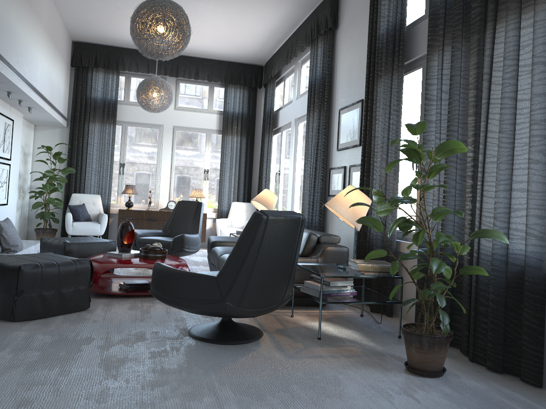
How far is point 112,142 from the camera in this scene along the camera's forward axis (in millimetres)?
7797

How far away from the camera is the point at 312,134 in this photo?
580cm

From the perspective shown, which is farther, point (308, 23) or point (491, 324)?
point (308, 23)

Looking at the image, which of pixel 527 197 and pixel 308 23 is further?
pixel 308 23

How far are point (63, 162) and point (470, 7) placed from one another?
5.99 m

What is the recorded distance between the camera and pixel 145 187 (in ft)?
26.5

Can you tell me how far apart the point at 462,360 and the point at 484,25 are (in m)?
2.02

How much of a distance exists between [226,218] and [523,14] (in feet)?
19.8

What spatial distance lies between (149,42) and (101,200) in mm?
4243

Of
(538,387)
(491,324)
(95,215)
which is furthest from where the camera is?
(95,215)

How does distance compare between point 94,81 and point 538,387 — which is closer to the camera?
point 538,387

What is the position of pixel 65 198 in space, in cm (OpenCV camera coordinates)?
(-335, 22, 762)

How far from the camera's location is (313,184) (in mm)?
5541

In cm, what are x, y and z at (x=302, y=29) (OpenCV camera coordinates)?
(39, -209, 633)

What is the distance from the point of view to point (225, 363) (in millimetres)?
2481

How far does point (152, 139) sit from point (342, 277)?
5.83m

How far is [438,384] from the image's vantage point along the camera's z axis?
7.74ft

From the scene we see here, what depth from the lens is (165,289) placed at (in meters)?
2.83

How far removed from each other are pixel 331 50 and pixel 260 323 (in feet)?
11.2

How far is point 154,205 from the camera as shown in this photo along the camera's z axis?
808 cm

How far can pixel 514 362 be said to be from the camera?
2534mm

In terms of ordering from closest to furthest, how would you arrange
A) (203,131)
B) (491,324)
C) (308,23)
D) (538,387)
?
(538,387) < (491,324) < (308,23) < (203,131)

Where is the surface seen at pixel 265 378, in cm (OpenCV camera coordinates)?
(-4, 94, 230)
